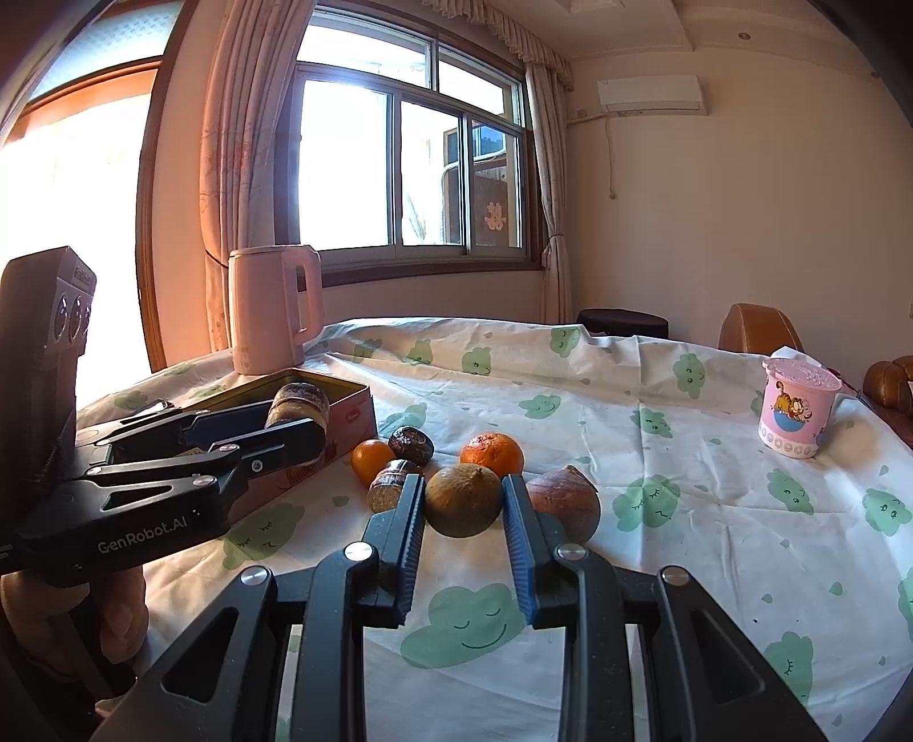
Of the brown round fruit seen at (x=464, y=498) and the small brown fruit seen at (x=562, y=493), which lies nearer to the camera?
the brown round fruit
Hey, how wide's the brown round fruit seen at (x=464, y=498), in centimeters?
2.5 centimeters
